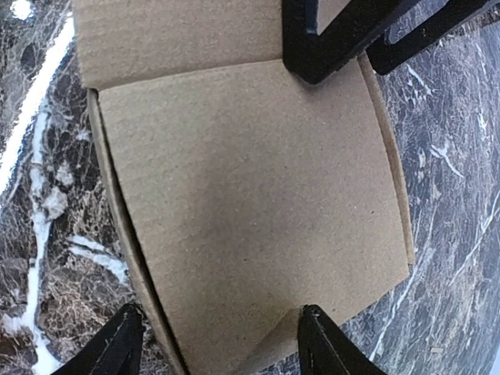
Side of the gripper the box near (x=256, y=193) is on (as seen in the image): right
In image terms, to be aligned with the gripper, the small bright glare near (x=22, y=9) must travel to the right.
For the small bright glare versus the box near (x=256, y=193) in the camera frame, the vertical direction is up.
